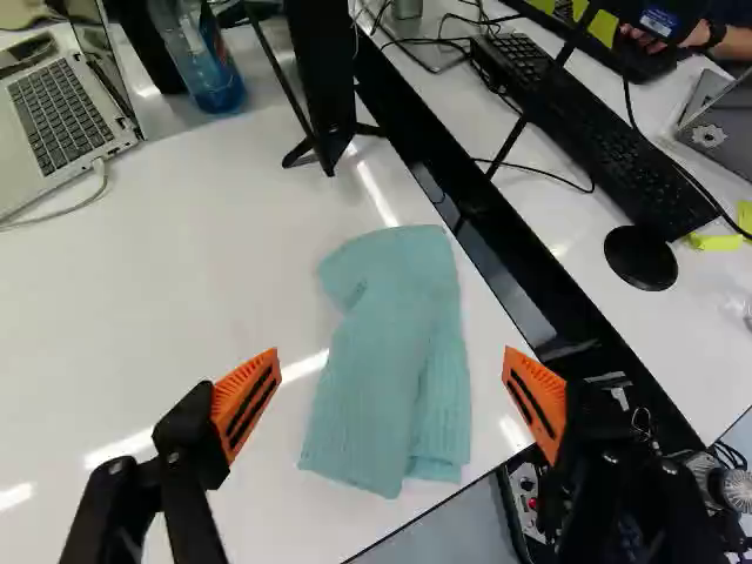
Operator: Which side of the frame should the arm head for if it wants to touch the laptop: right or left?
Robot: left
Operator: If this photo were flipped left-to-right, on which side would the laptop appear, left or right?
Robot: right
